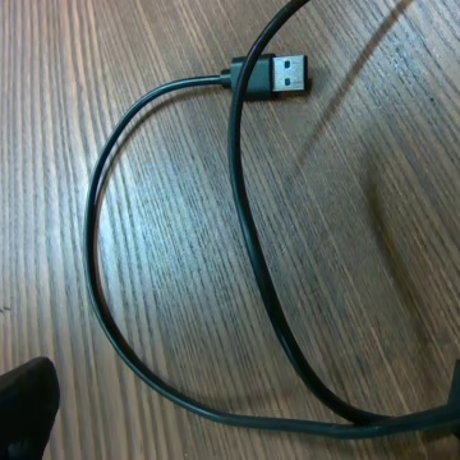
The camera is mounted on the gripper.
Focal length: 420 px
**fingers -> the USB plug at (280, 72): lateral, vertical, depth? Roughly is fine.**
right: 0 inches, up: 2 inches, forward: 4 inches

